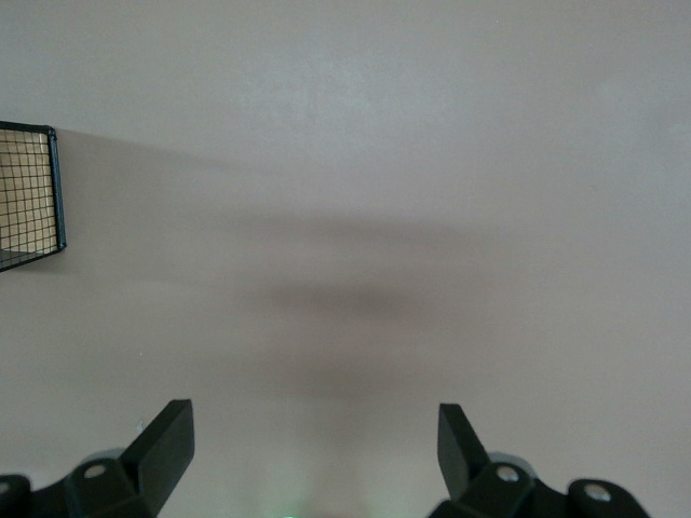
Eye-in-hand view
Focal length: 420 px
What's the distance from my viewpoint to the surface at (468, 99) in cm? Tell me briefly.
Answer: Around 51.1 centimetres.
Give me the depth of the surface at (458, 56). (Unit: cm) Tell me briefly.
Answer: It's roughly 49.8 centimetres from the lens.
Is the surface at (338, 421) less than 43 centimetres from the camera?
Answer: no
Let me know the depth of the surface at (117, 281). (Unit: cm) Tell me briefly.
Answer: Roughly 56.8 centimetres.
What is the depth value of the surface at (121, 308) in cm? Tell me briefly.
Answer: Close to 57.8 centimetres.
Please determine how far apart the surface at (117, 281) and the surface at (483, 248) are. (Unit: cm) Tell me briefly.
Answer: Best guess: 49.9 centimetres.
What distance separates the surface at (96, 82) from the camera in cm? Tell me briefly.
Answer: Somewhere near 50.2 centimetres.
